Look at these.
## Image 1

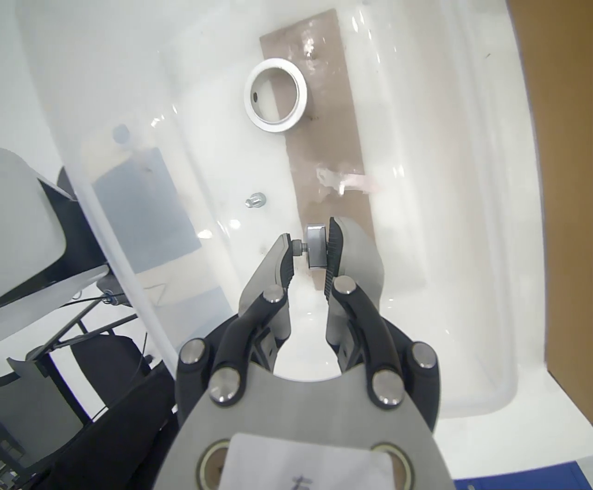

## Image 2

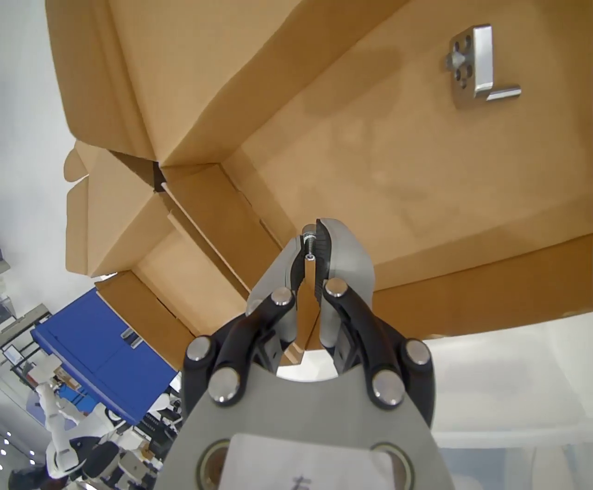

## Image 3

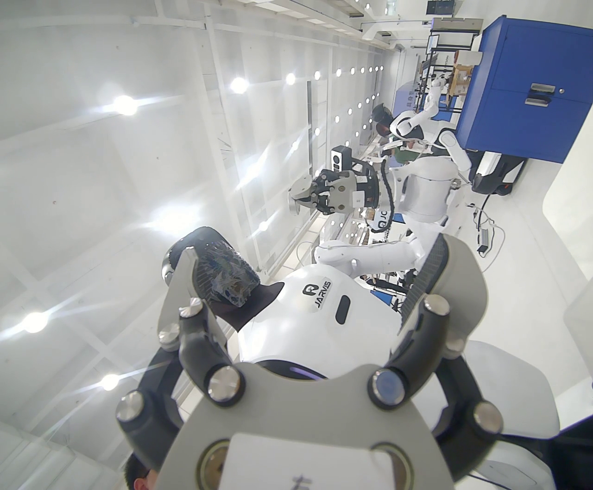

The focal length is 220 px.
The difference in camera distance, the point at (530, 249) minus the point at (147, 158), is -154.3cm.
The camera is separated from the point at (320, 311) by 43.3cm.
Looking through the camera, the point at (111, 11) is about 226.3cm away.
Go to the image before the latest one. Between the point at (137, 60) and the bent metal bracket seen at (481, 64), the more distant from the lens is the point at (137, 60).
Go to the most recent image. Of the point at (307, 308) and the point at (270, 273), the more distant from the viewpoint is the point at (270, 273).
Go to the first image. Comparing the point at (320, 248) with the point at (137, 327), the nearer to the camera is the point at (320, 248).
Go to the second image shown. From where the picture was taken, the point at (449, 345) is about 25.0cm away.
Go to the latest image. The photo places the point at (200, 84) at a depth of 342.5cm.
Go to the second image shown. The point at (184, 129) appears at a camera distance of 15.1cm.
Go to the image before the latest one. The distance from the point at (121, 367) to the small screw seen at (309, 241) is 134.4cm.
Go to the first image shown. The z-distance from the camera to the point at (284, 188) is 19.2cm.
